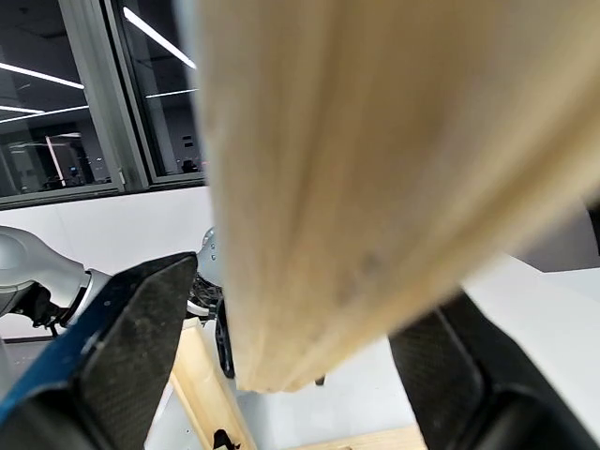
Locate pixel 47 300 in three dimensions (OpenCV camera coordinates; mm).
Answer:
(-257, 61, 294)

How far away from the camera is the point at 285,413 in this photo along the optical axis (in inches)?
15.22

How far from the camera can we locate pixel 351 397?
0.397 meters

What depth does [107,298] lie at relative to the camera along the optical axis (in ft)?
0.214

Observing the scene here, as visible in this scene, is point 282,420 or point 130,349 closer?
point 130,349

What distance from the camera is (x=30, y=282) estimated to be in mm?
280

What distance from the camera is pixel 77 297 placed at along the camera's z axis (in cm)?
31.4

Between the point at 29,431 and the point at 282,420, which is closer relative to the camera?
the point at 29,431

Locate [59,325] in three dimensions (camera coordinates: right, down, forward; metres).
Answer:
(-0.254, 0.091, 0.306)

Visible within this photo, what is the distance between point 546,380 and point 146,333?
0.268 ft

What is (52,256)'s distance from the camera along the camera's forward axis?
301mm

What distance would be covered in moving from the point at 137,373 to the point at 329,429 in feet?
1.213

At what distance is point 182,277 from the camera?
8.9cm

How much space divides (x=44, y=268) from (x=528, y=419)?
381 mm

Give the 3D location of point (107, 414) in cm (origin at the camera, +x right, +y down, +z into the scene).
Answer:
(-3.6, 3.3, 5.4)

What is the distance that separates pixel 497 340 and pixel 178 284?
8.2 cm

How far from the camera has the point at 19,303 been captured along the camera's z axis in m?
0.279

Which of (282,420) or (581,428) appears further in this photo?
(282,420)

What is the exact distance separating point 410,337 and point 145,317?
0.066 m

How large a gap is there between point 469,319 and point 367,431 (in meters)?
0.366

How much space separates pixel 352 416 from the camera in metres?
0.372
